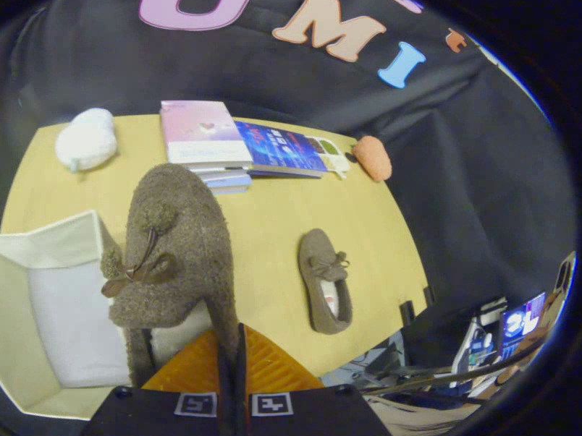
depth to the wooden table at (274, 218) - 20.4 in
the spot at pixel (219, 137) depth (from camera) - 17.8 in
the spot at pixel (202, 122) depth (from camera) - 18.1 in
